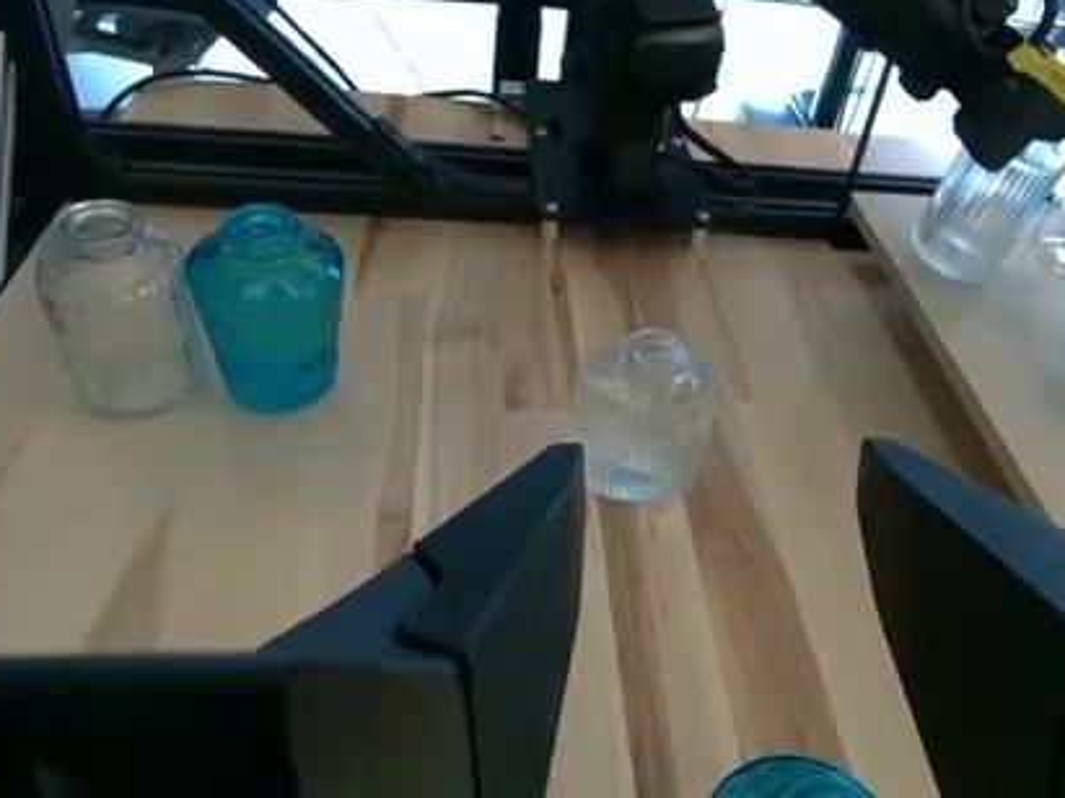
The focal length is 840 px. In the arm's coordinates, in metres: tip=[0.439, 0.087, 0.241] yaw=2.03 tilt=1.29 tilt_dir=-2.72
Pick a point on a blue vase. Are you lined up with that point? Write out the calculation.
Blue vase: at (263, 268)
Going straight down, the gripper lands: below the picture
Offset right in the picture ≈ -0.167 m
Offset up in the picture ≈ 0.245 m
Picture right, in the arm's axes = (cos(yaw), sin(yaw)) = (cos(2.03), sin(2.03)) = (-0.443, 0.896)
Picture up, in the arm's axes = (-sin(yaw), cos(yaw)) = (-0.896, -0.443)
Move = offset right × picture right + offset up × picture up = -0.167 × (-0.443, 0.896) + 0.245 × (-0.896, -0.443) = (-0.146, -0.258) m
Goal = tip + move = (0.439, 0.087) + (-0.146, -0.258) = (0.293, -0.171) m
Distance to move = √((-0.146)² + (-0.258)²) = 0.296 m
Lined up (within 0.02 m)? 0.296 ≥ 0.02, so no
